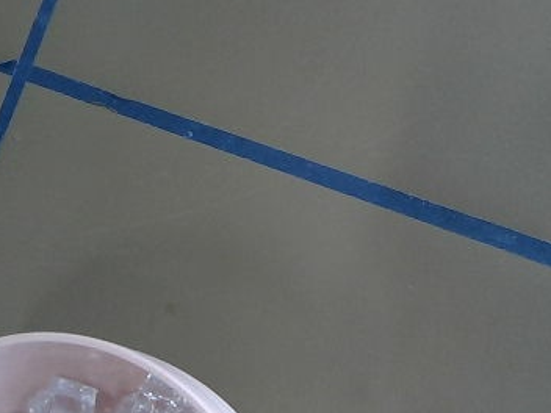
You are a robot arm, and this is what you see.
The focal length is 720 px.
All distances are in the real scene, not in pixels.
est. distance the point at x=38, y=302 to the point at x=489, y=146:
250 mm
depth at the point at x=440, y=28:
350 mm
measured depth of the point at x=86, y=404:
340 mm
